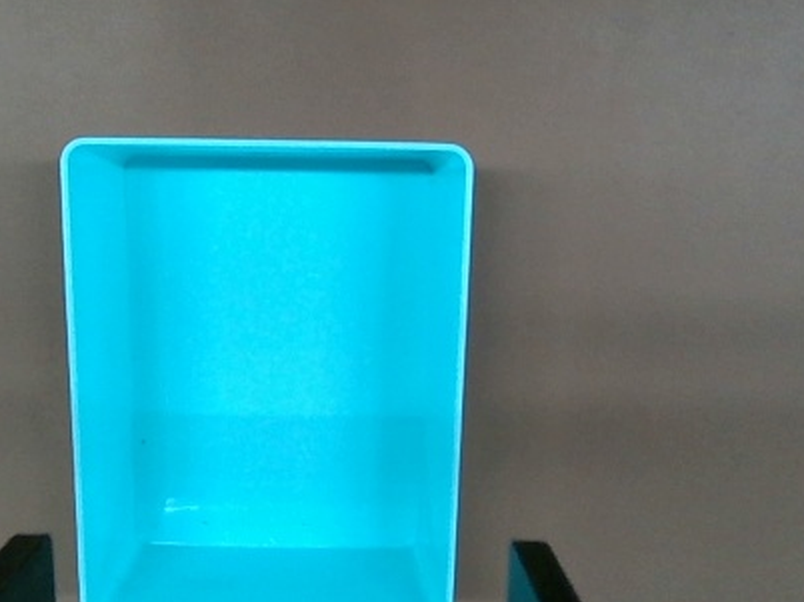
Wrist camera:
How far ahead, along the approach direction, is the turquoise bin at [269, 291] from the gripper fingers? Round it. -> around 0.40 meters
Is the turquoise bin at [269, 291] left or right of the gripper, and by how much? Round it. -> 0.04 meters left
